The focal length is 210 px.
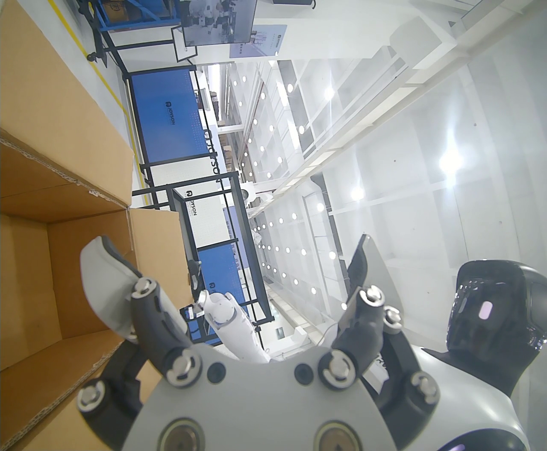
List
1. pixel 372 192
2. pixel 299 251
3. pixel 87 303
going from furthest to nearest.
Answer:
pixel 299 251 > pixel 372 192 > pixel 87 303

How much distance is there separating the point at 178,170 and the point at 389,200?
398.1 centimetres

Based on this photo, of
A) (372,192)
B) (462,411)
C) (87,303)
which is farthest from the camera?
(372,192)

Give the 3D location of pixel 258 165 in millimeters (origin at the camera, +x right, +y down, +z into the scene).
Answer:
(-81, -1995, 6386)

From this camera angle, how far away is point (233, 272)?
3.22m

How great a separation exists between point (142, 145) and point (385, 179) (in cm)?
448.4

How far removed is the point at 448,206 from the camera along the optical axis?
3279 mm

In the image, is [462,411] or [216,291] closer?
[462,411]

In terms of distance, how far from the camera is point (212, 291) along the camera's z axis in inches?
124.30

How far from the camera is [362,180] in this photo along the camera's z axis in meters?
4.48

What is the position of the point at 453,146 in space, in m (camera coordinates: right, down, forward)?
(3.014, -1.298, 3.014)

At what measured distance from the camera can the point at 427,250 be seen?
12.063 ft

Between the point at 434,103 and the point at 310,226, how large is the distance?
3672 millimetres

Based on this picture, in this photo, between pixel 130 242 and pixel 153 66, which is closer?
pixel 130 242

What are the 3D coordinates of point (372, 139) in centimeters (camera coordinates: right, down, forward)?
(233.6, -188.3, 418.8)

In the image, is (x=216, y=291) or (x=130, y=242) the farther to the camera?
(x=216, y=291)

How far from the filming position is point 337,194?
16.526 ft

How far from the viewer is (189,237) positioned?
1.28 m

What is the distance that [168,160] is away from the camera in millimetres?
3131

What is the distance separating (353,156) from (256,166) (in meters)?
2.89

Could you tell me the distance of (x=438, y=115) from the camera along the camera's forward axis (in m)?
3.10

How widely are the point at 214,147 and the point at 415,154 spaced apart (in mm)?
3544

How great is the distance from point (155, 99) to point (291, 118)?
315.8cm
